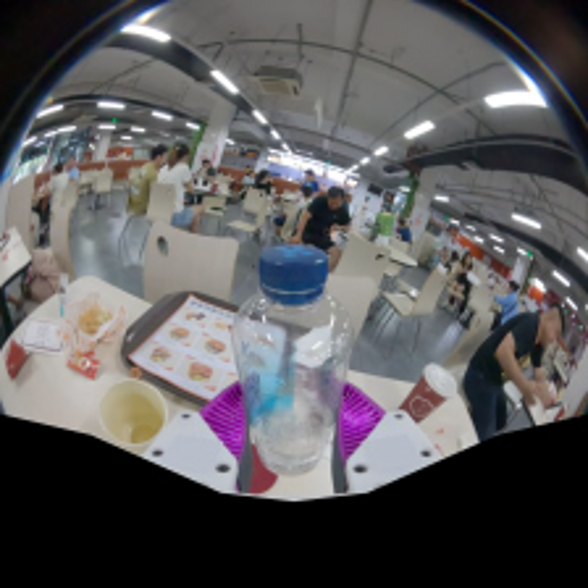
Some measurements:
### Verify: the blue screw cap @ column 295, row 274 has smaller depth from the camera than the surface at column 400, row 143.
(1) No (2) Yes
2

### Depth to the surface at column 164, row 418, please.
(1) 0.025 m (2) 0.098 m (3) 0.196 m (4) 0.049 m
3

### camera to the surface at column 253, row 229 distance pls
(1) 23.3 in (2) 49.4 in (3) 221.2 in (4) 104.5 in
4

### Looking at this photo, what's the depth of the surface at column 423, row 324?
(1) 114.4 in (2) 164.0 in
1

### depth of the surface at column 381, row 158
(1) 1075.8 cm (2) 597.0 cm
2

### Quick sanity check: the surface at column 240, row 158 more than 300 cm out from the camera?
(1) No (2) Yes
2

